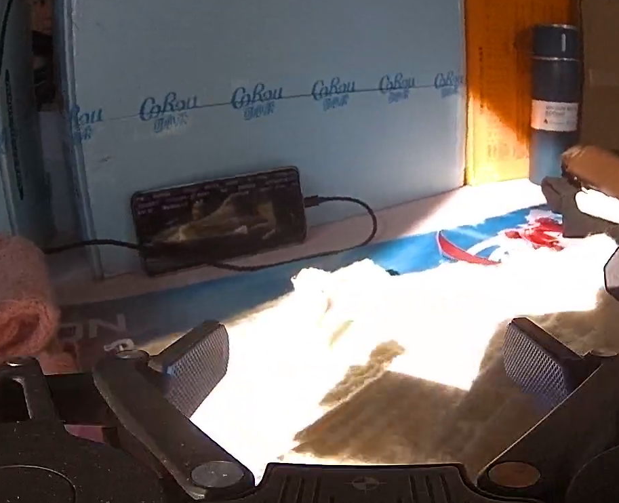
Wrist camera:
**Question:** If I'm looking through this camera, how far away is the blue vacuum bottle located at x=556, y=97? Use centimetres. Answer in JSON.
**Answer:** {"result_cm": 57.4}

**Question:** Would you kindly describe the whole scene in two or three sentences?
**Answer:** A robotic gripper with two dark, textured fingers is positioned over a fluffy, cream-coloured cloth lit by bright sunlight. Behind it, a phone with a black cable plugged in leans against a light blue board with repeated printed lettering. A dark blue bottle stands near an orange panel on the right, and some pink fabric is visible on the left.

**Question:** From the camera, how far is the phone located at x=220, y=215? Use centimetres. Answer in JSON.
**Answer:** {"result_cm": 44.1}

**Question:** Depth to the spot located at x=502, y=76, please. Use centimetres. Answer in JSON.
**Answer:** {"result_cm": 60.6}

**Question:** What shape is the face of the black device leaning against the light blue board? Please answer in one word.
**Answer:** Rectangular

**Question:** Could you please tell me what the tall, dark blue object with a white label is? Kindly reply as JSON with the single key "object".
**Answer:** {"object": "bottle"}

